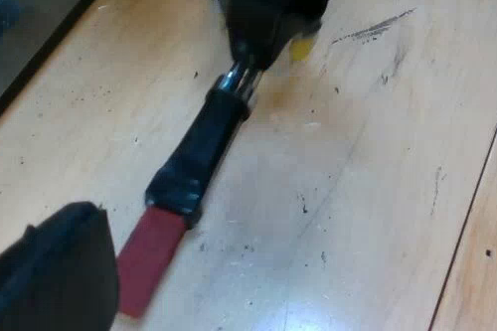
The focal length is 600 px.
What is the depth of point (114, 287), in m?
0.120
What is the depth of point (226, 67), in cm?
36.4
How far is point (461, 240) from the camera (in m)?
0.323
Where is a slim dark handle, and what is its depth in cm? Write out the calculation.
Location: (177, 187)
Endpoints: (169, 209), (228, 91)
Apparent size = √((228 - 169)² + (209 - 91)²) = 132 px
True size ≈ 7.0 cm
Distance from the camera = focal length · true size / apparent size = 600 · 7.0 / 132 = 31.8 cm
